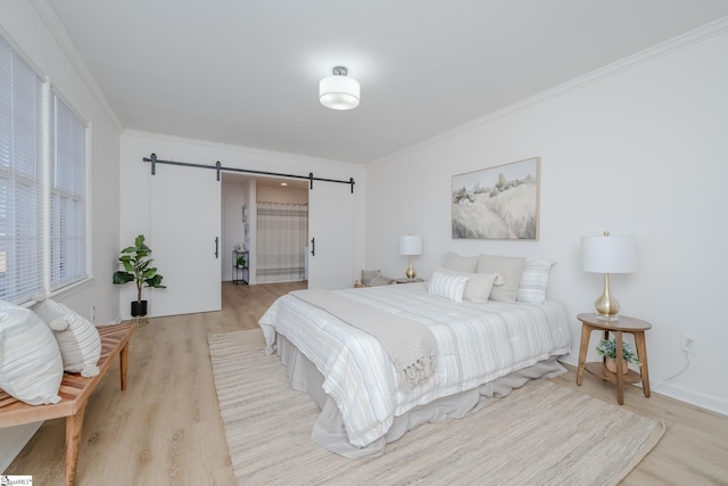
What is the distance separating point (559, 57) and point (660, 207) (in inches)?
54.1

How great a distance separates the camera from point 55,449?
168 cm

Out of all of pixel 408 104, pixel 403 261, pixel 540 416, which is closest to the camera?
pixel 540 416

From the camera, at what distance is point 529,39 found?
2193mm

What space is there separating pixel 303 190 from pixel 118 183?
4.35 meters

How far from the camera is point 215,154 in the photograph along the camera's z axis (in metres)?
4.72

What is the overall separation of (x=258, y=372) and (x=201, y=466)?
1.10 metres

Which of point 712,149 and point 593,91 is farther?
point 593,91

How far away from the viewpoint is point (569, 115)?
284 centimetres

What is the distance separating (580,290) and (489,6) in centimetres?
238

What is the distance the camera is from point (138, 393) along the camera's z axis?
7.53 ft

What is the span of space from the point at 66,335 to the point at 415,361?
1.82 meters

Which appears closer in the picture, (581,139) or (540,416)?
(540,416)

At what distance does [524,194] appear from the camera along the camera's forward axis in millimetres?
3180

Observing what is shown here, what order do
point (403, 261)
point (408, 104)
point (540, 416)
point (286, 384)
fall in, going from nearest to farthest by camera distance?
point (540, 416) < point (286, 384) < point (408, 104) < point (403, 261)

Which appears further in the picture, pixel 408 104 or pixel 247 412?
pixel 408 104

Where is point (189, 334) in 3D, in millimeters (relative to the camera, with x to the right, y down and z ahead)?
(-2077, 1082, 3691)

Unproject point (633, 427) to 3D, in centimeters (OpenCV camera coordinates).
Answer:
(165, 113, 191)

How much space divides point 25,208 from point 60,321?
2.78 feet

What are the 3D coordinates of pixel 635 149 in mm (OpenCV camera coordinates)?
(2134, -734, 2441)

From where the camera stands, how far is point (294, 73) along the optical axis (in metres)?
2.67

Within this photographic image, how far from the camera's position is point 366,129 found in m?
4.02

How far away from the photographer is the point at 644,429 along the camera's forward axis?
1.88 meters
